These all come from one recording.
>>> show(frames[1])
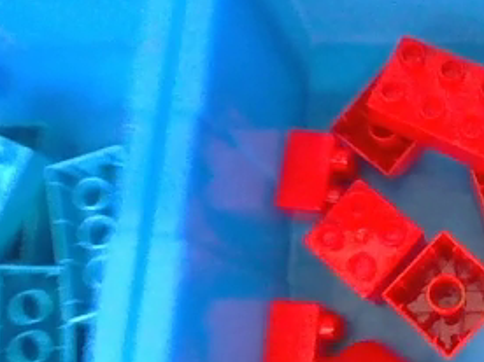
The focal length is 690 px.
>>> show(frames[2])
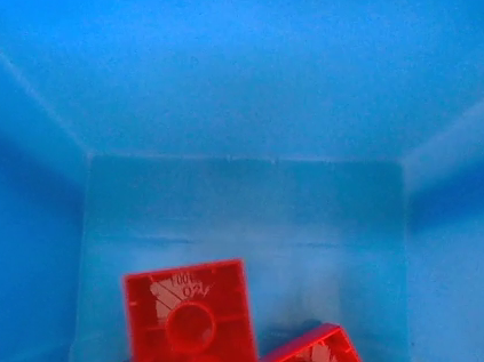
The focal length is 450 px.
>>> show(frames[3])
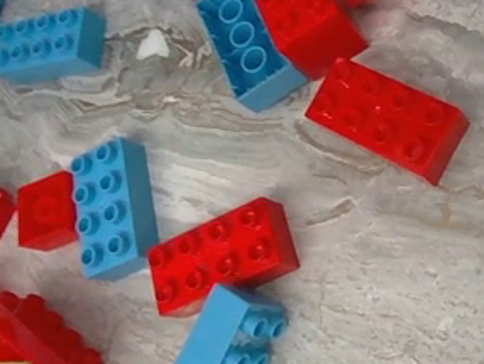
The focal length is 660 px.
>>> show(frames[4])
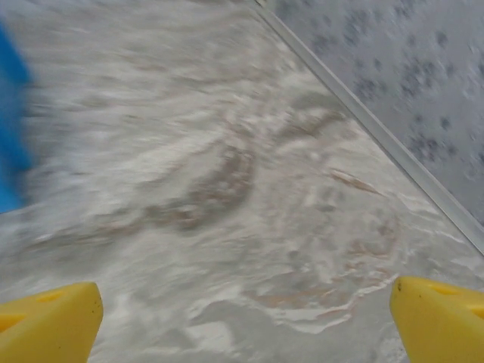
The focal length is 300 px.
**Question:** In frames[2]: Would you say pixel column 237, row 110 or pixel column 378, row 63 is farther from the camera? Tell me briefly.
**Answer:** Pixel column 237, row 110 is deeper.

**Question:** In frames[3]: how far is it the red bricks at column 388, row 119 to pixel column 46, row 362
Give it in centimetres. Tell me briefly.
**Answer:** About 17.5 cm, straight-line.

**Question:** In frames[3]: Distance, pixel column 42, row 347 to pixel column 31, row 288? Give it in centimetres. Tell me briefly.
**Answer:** It comes to 7.5 cm.

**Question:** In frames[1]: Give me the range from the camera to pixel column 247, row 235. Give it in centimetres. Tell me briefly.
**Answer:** Maybe 23.6 cm.

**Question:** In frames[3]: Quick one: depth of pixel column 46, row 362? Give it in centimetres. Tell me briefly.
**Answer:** 29.8 cm, roughly.

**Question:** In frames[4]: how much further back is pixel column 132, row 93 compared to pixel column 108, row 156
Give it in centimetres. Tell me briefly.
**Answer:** 5.3 cm, approximately.

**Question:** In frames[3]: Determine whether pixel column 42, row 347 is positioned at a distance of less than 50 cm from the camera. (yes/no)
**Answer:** Yes.

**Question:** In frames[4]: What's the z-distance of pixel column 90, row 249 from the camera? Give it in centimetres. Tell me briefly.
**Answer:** Somewhere near 23.8 cm.

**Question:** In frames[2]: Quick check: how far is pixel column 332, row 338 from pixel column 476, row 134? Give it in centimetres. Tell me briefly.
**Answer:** My estimate is 7.3 cm.

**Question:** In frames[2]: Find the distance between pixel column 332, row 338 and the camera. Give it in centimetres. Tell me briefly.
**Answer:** About 14.4 cm from the camera.

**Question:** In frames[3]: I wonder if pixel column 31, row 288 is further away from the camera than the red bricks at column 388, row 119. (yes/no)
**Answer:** Yes.

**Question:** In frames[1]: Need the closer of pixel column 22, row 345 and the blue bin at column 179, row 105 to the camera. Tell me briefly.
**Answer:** The blue bin at column 179, row 105 is the nearer one.

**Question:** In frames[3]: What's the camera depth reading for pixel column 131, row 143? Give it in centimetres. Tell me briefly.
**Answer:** Around 35.0 cm.

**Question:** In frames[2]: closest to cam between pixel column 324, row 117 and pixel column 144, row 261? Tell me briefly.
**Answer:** Pretty sure it's pixel column 324, row 117.

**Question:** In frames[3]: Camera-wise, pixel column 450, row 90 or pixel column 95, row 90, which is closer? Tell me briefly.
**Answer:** Pixel column 450, row 90, by the look of it.

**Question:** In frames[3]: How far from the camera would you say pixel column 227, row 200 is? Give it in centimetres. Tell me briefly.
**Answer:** That's 32.5 cm.

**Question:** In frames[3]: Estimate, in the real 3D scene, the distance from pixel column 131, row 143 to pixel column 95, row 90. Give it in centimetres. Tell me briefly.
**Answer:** I'd say 5.6 cm.

